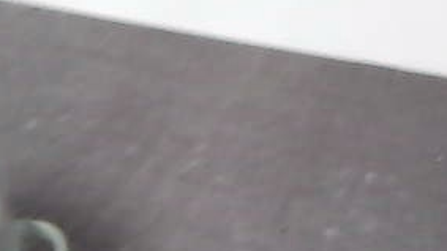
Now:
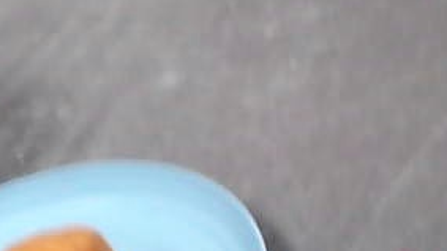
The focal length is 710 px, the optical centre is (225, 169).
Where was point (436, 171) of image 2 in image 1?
out of view
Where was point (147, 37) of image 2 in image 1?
[227, 195]
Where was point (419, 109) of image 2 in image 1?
out of view
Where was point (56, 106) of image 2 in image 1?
out of view
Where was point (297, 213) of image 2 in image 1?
out of view
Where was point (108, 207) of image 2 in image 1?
out of view
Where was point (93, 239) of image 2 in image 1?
out of view
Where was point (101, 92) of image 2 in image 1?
out of view
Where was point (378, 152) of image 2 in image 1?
out of view
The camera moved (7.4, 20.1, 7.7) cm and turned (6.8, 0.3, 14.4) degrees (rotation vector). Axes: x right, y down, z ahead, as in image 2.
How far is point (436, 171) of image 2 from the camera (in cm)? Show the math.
Match in image 1: out of view, so can't triangulate
Depth by eye ≈ 34.2 cm
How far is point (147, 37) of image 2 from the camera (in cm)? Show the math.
Match in image 1: (227, 195)
Lens distortion: small
With the camera's turn undone = (227, 195) rotated by (-6.8, -0.3, -14.4) degrees = (240, 278)
Disparity in y = 278 - 37 = 241 px
Pixels from centre = 278 - 169 = 109 px
Depth = (focal length * move down - pixels from centre * move ahead) / disparity = (710 * 20.1 - 109 * 7.7) / 241 = (14271 - 839.3) / 241 = 13431.7 / 241 = 55.7 cm
